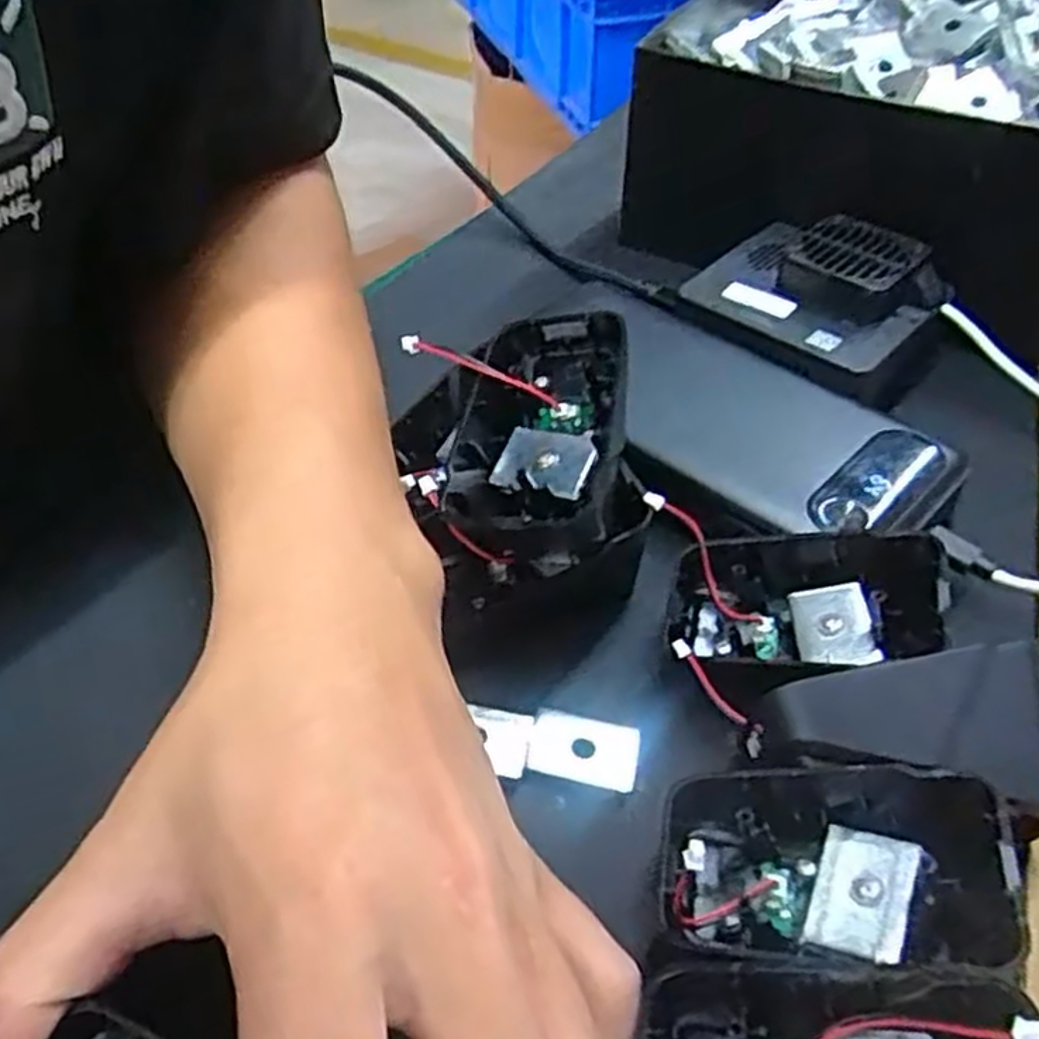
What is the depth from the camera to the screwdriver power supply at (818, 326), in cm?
34.8
